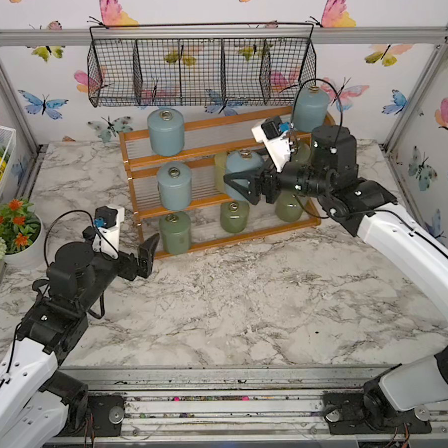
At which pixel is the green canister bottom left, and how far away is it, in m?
(175, 226), 0.921 m
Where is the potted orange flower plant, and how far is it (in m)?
(15, 238), 0.864 m
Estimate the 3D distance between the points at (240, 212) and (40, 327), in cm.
55.6
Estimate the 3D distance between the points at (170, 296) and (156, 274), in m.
0.071
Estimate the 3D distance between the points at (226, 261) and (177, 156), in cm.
33.5
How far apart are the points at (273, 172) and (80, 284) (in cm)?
36.2
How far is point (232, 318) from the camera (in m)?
0.882
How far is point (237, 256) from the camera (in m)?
0.991
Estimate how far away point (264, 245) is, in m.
1.004
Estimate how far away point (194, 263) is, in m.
0.973
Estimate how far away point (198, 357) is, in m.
0.830
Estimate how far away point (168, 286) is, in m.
0.934
